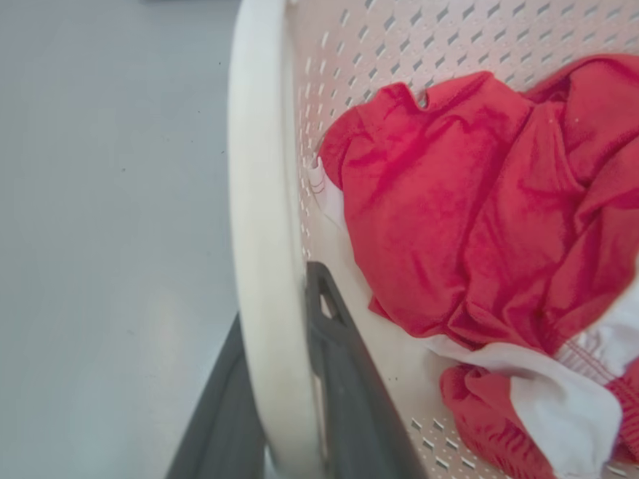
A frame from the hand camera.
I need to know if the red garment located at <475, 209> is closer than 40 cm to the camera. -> yes
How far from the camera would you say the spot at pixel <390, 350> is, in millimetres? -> 206 mm
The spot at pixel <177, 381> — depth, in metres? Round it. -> 0.23 m
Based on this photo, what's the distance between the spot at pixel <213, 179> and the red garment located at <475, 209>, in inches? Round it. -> 7 in
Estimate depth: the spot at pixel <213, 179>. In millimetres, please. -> 249 mm
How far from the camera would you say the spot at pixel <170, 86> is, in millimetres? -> 254 mm
